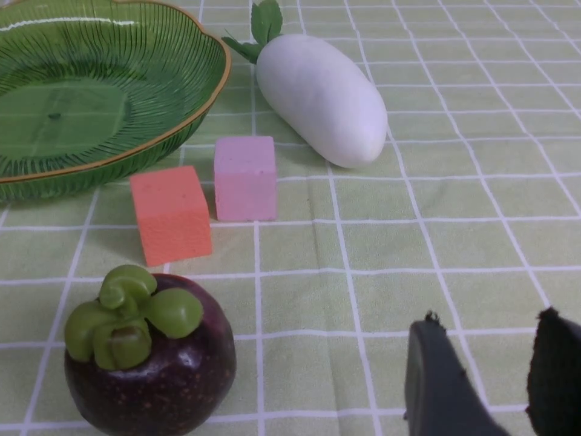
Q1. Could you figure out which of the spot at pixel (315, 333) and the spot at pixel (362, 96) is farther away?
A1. the spot at pixel (362, 96)

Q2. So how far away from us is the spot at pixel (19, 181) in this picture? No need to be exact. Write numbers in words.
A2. twenty-eight centimetres

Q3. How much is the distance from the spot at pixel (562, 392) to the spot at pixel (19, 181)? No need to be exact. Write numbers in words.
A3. twenty-seven centimetres

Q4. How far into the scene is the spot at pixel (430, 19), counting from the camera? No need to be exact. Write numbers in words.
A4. fifty-two centimetres

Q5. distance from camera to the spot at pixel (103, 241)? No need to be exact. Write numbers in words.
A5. thirty centimetres

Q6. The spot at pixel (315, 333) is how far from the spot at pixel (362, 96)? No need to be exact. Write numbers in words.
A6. fifteen centimetres

